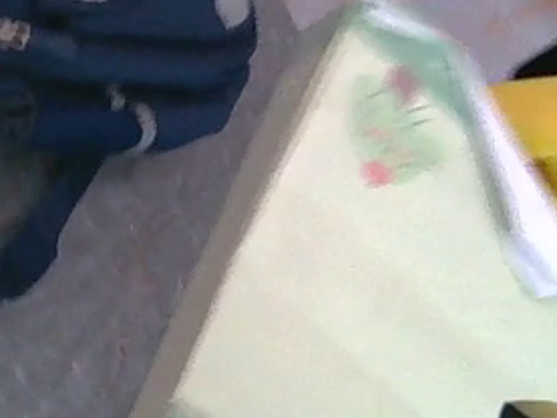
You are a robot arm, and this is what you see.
more distant of the spot at 284,13 / the spot at 218,292: spot at 284,13
distance the spot at 218,292 to the spot at 131,161 (m): 0.36
camera-nearest of the spot at 198,376 and the spot at 79,244: spot at 198,376
sensor-to-spot at 537,300 distance (m): 0.20
the spot at 131,161 depth (m): 0.49
measured depth of the spot at 387,91 (m): 0.19
